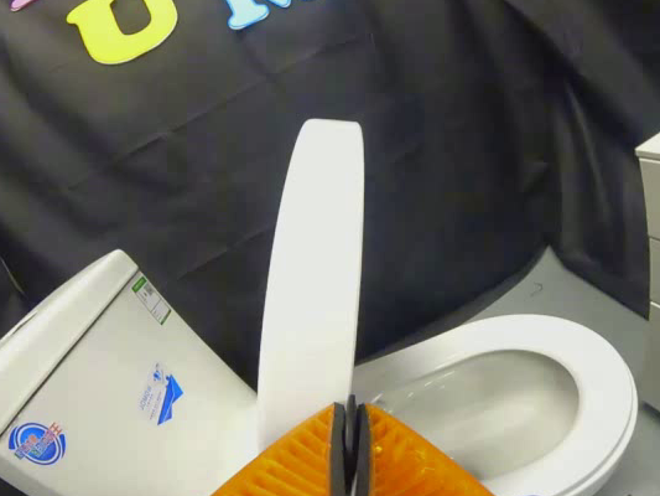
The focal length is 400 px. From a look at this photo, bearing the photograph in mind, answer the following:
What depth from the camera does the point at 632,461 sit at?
0.503 meters

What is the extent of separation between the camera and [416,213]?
1.212m

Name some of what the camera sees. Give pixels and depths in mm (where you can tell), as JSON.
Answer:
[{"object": "toilet lid", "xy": [311, 270]}, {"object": "tank", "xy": [99, 383], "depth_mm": 324}, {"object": "open seat ring", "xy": [545, 396]}]

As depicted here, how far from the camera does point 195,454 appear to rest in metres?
0.372

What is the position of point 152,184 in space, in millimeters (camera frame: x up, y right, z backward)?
(200, -506, -1042)

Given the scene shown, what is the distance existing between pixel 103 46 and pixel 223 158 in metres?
0.567

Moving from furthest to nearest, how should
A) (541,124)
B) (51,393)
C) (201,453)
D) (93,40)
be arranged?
1. (541,124)
2. (93,40)
3. (201,453)
4. (51,393)

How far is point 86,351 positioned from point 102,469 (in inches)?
5.47

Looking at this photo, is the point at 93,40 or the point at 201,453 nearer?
the point at 201,453

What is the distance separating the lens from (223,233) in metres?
1.141

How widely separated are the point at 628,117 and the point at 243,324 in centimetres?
133.0

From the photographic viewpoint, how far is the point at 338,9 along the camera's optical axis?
0.981 m

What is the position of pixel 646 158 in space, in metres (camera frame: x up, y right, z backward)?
(0.114, 0.363, -0.339)

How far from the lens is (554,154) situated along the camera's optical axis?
3.775ft

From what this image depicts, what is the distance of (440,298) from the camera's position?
1.329 meters

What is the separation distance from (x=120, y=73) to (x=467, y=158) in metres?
1.106

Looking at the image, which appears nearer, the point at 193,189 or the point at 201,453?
the point at 201,453

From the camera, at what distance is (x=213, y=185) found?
1088 mm
